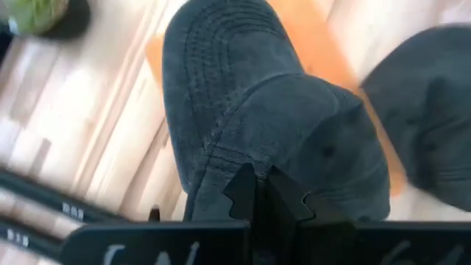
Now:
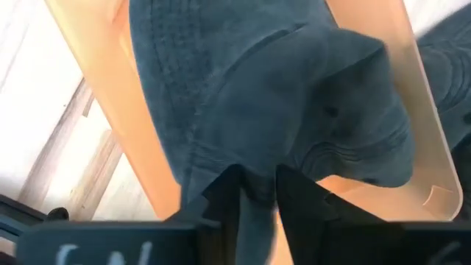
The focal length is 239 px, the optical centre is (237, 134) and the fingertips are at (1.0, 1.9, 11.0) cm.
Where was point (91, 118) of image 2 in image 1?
[168, 148]
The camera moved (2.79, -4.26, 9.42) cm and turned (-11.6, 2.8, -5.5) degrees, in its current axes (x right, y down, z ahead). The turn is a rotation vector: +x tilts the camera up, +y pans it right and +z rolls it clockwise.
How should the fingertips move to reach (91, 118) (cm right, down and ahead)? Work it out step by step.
Same point in image 1: (168, 148)
Lens distortion: small
Corrected for the turn = (168, 148) rotated by (11.6, -2.8, 5.5) degrees = (156, 92)
Shift in x = 156 - 91 = 65 px
Pixels from centre = 156 - 237 = -81 px
Depth = (focal length · move right - pixels from centre · move ahead) / shift = (239 · 2.79 - (-81) · 9.42) / 65 = (666.81 - (-763.02)) / 65 = 1429.83 / 65 = 22.0 cm
Right of the camera ≈ -13.6 cm
Down from the camera ≈ -1.5 cm
Offset = (right, down, depth) - fingertips = (-13.6, -1.5, 22.0) - (1.0, 1.9, 11.0) = (-14.6, -3.4, 11.0) cm
Would the fingertips close on that exact spot? no
